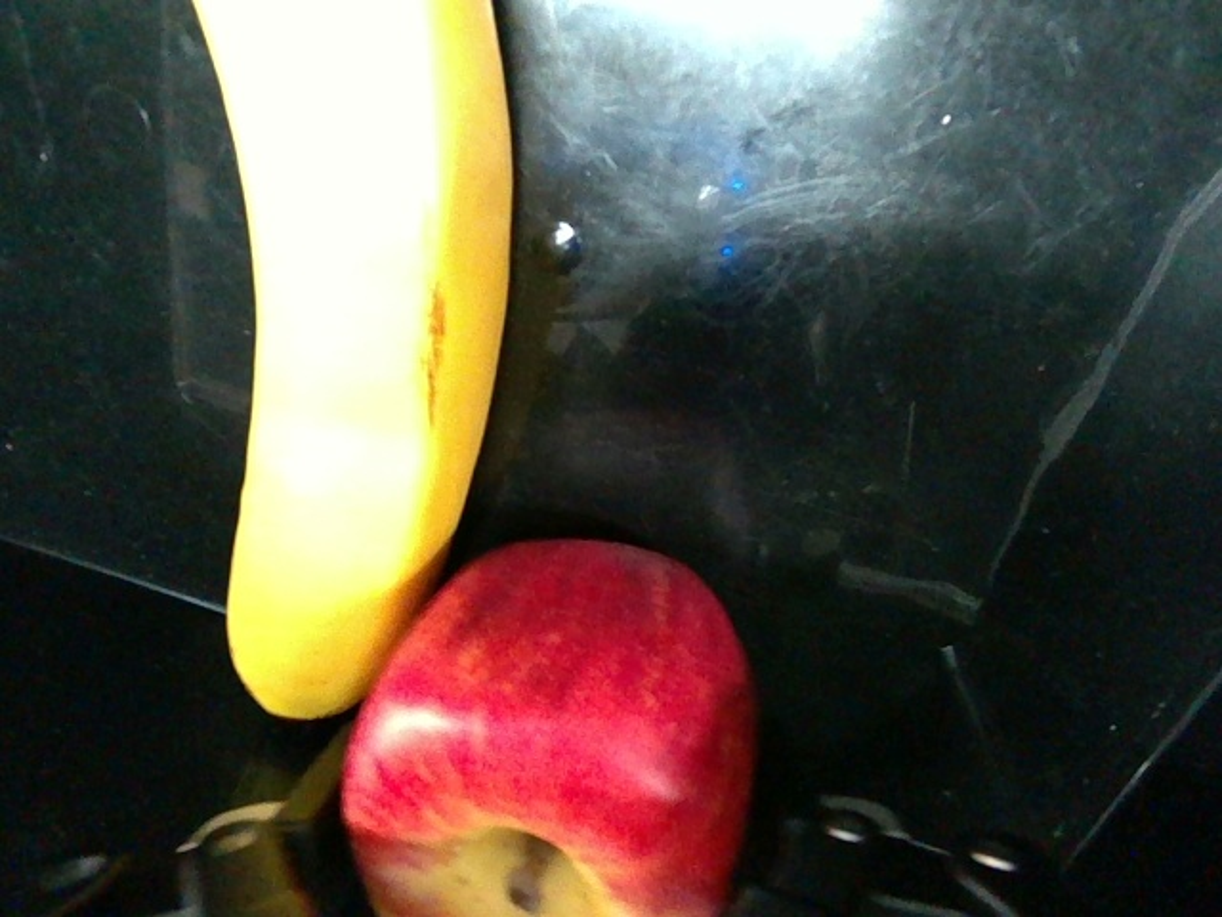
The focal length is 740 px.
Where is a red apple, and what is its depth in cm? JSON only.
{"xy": [556, 734], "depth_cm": 9.6}
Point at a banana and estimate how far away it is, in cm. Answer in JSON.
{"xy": [354, 325], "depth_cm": 10.6}
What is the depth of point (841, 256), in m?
0.13
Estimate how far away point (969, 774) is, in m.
0.17
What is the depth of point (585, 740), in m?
0.10
